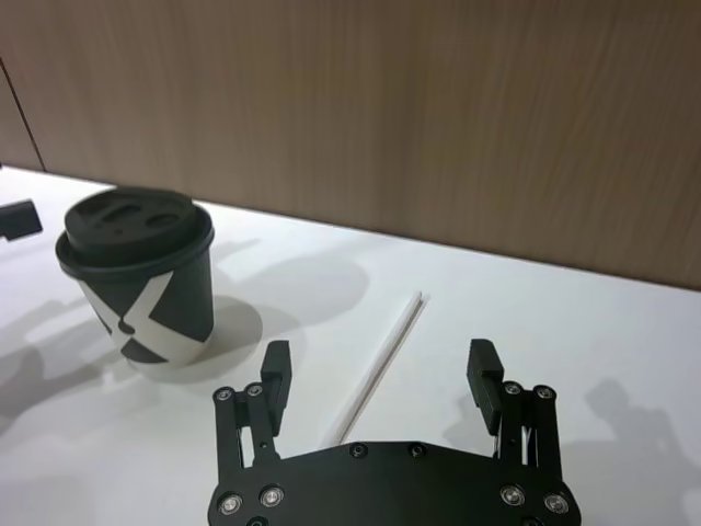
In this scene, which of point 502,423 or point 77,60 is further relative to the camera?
point 77,60

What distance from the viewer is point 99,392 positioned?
0.30 metres

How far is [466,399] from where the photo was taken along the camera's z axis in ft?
1.00

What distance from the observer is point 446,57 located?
345 mm

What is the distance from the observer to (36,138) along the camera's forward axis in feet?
1.79

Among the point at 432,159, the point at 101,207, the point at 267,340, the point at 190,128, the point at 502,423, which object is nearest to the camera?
the point at 502,423

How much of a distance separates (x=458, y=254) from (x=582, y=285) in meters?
0.12

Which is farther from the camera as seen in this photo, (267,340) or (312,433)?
(267,340)

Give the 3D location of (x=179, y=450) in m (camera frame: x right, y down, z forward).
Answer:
(-0.108, 0.117, 0.266)

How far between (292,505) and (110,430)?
0.23m

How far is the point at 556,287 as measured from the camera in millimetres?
420

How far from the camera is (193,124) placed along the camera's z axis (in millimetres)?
456

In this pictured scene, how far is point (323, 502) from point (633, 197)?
1.184ft

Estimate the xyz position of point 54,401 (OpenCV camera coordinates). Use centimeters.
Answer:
(-20.7, 9.6, 29.6)

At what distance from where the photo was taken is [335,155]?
0.42m

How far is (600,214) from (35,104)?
0.63 metres

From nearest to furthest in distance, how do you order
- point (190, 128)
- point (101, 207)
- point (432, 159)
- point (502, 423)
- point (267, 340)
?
point (502, 423)
point (101, 207)
point (267, 340)
point (432, 159)
point (190, 128)

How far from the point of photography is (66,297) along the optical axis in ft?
1.25

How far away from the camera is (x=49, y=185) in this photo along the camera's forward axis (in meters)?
0.55

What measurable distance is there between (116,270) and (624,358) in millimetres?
374

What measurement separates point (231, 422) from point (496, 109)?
1.047 ft

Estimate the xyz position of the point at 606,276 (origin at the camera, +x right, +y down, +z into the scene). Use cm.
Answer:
(25.8, 1.4, 43.4)
